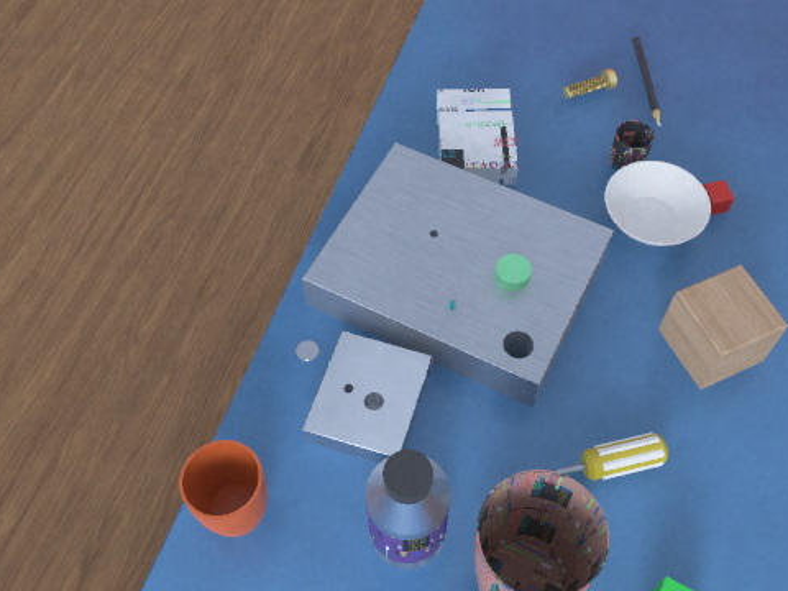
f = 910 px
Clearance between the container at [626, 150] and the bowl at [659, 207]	0.8 cm
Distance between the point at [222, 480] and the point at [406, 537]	15.7 cm
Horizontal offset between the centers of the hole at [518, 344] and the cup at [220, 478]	23.1 cm
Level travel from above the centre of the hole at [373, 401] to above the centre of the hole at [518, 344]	11.3 cm
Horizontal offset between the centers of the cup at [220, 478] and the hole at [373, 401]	12.1 cm
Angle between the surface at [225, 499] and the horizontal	1°
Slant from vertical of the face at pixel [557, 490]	2°
